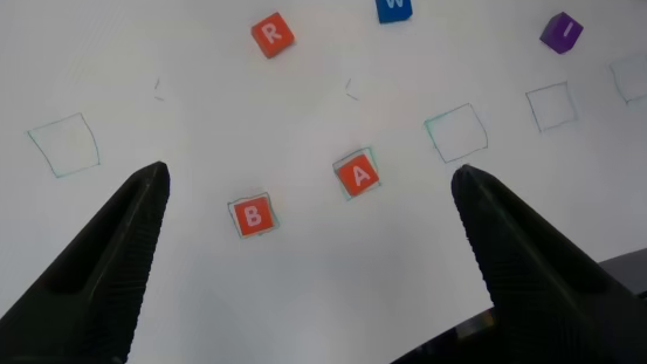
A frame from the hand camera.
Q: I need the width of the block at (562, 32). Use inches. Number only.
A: 1.4
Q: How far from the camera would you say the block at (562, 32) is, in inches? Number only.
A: 15.5
